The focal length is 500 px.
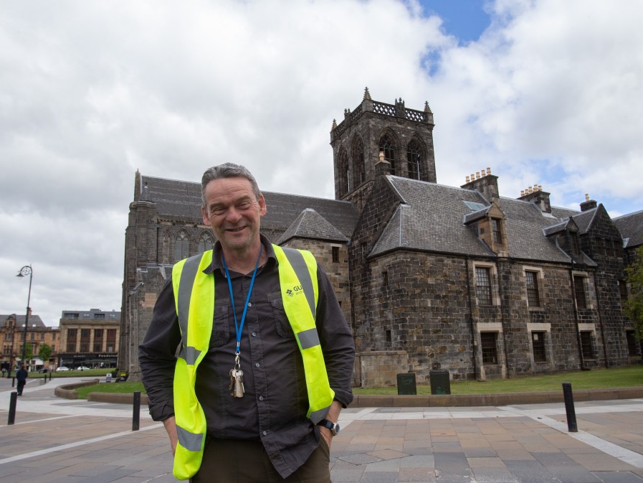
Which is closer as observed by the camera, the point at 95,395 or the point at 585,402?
the point at 585,402

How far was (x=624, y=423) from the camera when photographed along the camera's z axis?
979 cm

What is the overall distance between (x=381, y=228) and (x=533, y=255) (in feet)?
29.0

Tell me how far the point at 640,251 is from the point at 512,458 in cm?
1784

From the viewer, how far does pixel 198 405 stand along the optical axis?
255cm

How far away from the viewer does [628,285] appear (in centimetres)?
3052

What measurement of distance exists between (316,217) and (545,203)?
17.5m

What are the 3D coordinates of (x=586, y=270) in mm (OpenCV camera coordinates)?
(15497, 1716, 28848)

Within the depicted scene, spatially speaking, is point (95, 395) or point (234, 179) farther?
point (95, 395)

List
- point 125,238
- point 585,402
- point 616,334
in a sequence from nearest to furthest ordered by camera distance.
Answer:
point 585,402, point 616,334, point 125,238

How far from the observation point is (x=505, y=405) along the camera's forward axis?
45.3 feet

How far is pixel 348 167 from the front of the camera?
47346 millimetres

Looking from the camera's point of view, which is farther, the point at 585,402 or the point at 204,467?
the point at 585,402

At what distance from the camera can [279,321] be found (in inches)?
105

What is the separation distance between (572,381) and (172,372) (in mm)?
20859

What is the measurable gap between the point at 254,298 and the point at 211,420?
662mm

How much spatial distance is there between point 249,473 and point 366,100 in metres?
44.8

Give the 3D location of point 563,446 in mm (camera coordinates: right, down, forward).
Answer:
(3790, 3207, 7729)

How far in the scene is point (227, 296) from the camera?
9.06 feet

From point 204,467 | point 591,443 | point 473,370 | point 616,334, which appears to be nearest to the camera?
point 204,467

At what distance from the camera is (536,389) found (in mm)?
17186

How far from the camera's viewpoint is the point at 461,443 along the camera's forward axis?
8.30 metres

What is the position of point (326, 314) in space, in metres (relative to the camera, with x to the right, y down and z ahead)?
(0.03, 0.42, 2.87)
